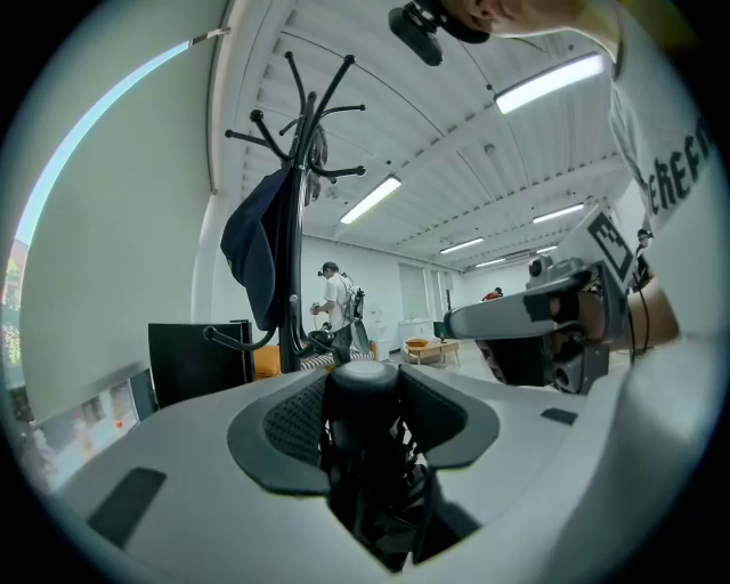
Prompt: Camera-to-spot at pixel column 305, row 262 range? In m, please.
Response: 2.99 m.

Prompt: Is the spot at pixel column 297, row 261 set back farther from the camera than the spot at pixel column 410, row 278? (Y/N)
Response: N.

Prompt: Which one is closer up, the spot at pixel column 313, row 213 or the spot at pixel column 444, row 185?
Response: The spot at pixel column 444, row 185.

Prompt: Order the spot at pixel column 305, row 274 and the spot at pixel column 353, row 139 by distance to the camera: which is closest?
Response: The spot at pixel column 353, row 139.

